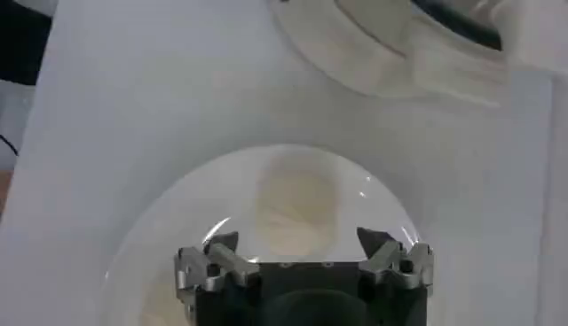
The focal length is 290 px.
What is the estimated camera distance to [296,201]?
0.28 meters

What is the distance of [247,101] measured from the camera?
11.15 inches

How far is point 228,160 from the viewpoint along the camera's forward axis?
0.25 m

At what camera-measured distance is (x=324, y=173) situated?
0.908ft

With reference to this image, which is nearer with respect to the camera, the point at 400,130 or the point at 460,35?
the point at 460,35

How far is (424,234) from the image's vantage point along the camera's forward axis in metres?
0.33

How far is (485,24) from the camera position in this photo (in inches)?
6.39

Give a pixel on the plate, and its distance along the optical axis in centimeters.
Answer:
(178, 221), 24.5 centimeters

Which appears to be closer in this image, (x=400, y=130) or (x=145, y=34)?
(x=145, y=34)

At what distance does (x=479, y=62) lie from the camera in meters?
0.18

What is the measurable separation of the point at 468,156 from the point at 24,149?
0.45 metres

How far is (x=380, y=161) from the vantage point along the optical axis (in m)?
0.32

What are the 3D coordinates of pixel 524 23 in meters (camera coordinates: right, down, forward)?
(0.104, -0.063, 0.125)

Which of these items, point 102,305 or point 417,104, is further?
point 417,104

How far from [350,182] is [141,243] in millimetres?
192

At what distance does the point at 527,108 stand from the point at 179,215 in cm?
44.8

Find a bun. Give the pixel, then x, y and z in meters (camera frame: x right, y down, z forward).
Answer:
(297, 203), at (0.011, 0.035, 0.279)

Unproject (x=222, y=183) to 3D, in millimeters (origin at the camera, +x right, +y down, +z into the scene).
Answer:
(-56, 15, 253)
